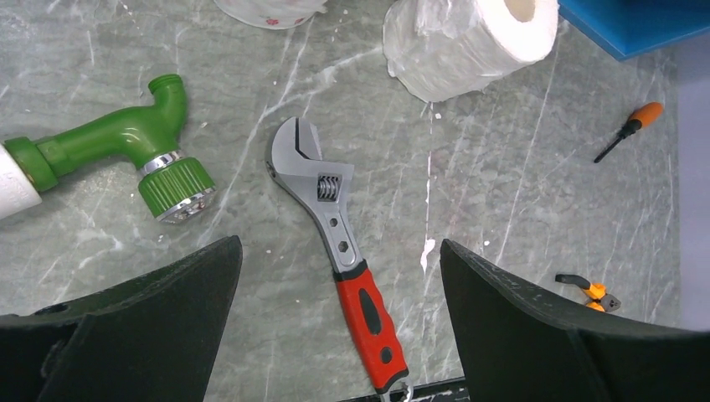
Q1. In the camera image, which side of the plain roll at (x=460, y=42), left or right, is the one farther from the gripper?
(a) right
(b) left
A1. a

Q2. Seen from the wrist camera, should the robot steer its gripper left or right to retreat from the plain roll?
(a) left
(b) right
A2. a

